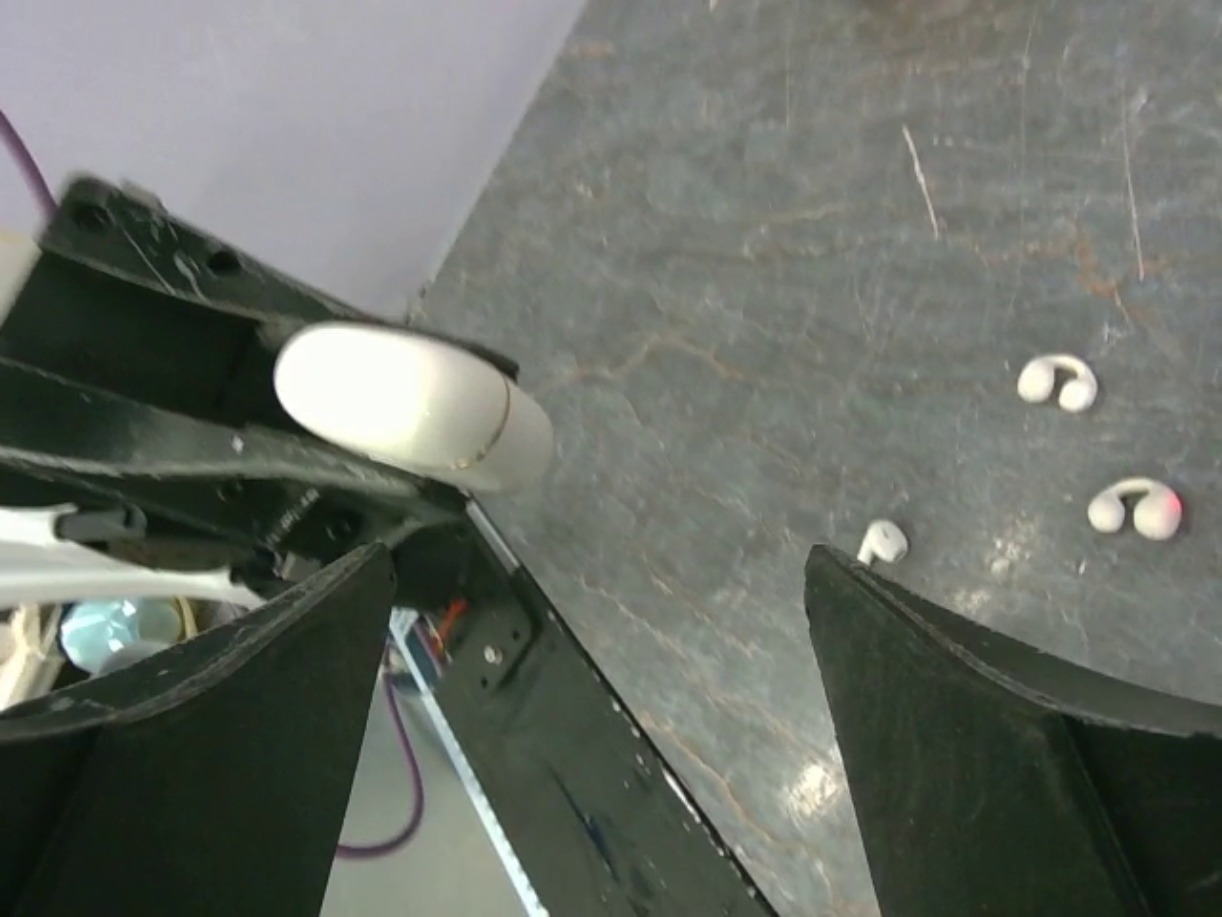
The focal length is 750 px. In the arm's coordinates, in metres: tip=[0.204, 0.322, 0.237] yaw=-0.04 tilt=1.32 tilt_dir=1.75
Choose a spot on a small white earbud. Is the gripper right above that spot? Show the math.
Small white earbud: pixel (1159, 511)
Where the gripper would land: (955, 654)
Offset right in the picture ≈ 0.082 m
Offset up in the picture ≈ 0.041 m
Picture right, in the arm's axes = (cos(yaw), sin(yaw)) = (cos(-0.04), sin(-0.04)) = (0.999, -0.040)
Picture up, in the arm's axes = (-sin(yaw), cos(yaw)) = (0.040, 0.999)
Move = offset right * picture right + offset up * picture up = 0.082 * (0.999, -0.040) + 0.041 * (0.040, 0.999) = (0.084, 0.038) m
Target = tip + move = (0.204, 0.322) + (0.084, 0.038) = (0.288, 0.360) m
Distance to move = sqrt(0.084^2 + 0.038^2) = 0.092 m
Lined up (within 0.02 m)? 0.092 >= 0.02, so no
